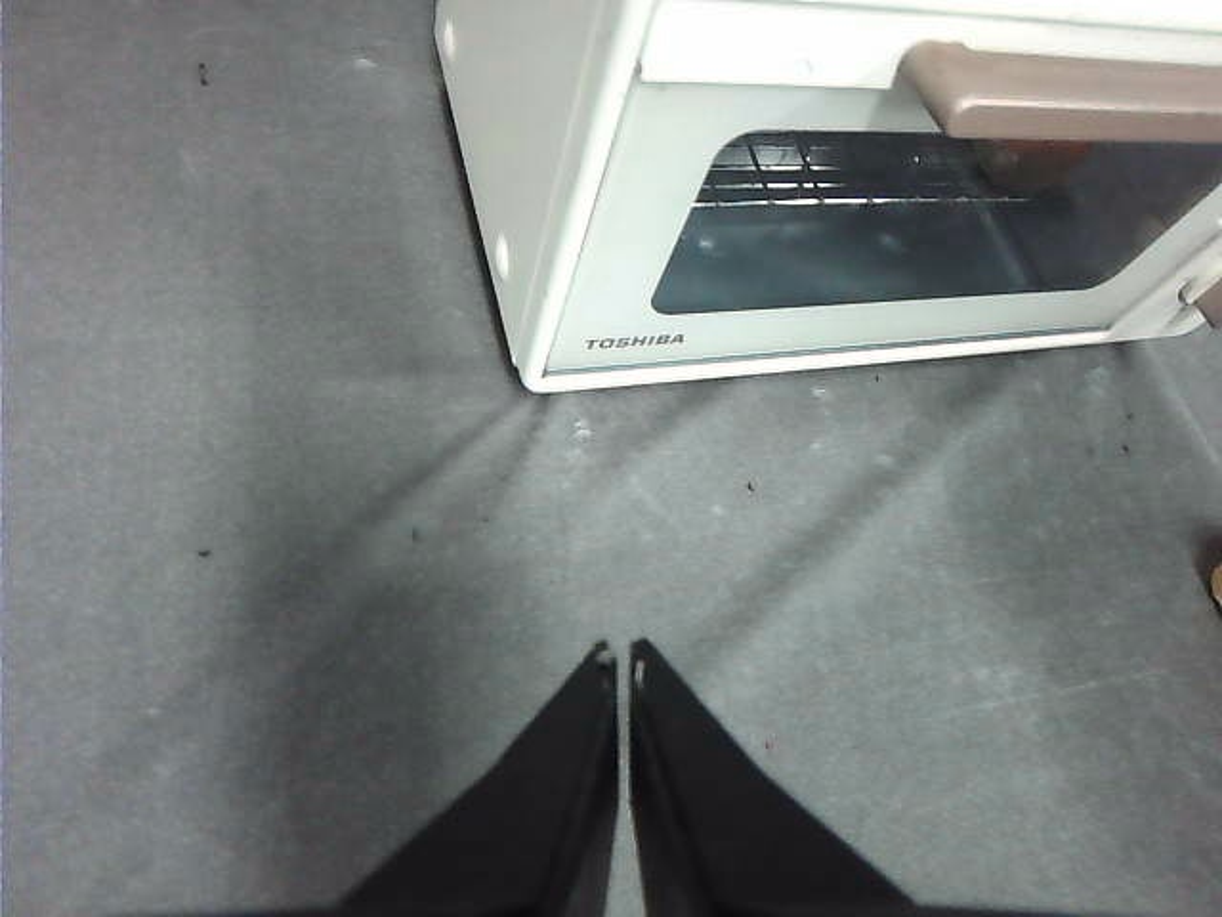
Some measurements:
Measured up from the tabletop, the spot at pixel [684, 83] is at seven inches.
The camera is twelve inches above the tabletop.
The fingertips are seven inches off the tabletop.
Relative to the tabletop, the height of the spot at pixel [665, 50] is seven inches.
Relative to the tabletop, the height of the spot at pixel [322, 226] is zero inches.
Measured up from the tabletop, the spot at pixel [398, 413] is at zero inches.
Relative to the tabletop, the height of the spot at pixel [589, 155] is six inches.
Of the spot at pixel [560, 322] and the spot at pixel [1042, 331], the spot at pixel [1042, 331] is lower.
